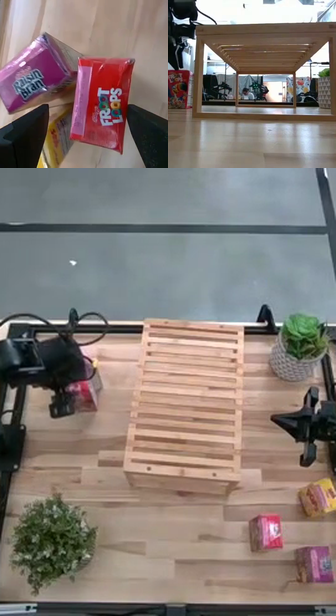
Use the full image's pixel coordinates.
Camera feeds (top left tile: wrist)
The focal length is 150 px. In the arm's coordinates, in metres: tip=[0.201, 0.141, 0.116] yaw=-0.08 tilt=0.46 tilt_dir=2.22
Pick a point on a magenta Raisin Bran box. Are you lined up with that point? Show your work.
Magenta Raisin Bran box: pixel (31, 76)
Spot straight below the gripper: (90, 111)
Gap right in the image ≈ -0.054 m
Gap up in the image ≈ 0.026 m
Image right, in the arm's axes = (cos(yaw), sin(yaw)) = (cos(-0.08), sin(-0.08)) = (0.997, -0.080)
Image up, in the arm's axes = (-sin(yaw), cos(yaw)) = (0.080, 0.997)
Move = gap right × image right + gap up × image up = -0.054 × (0.997, -0.080) + 0.026 × (0.080, 0.997) = (-0.052, 0.030) m
Target = tip + move = (0.201, 0.141) + (-0.052, 0.030) = (0.149, 0.171) m
Length of the move = √((-0.052)² + 0.030²) = 0.060 m
Lined up (within 0.02 m)? 0.060 ≥ 0.02, so no
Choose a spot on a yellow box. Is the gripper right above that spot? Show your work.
Yellow box: pixel (58, 135)
Spot straight below the gripper: (90, 111)
Gap right in the image ≈ -0.039 m
Gap up in the image ≈ -0.031 m
Image right, in the arm's axes = (cos(yaw), sin(yaw)) = (cos(-0.08), sin(-0.08)) = (0.997, -0.080)
Image up, in the arm's axes = (-sin(yaw), cos(yaw)) = (0.080, 0.997)
Move = gap right × image right + gap up × image up = -0.039 × (0.997, -0.080) + (-0.031) × (0.080, 0.997) = (-0.041, -0.028) m
Target = tip + move = (0.201, 0.141) + (-0.041, -0.028) = (0.160, 0.113) m
Length of the move = √((-0.041)² + (-0.028)²) = 0.050 m
Lined up (within 0.02 m)? 0.050 ≥ 0.02, so no
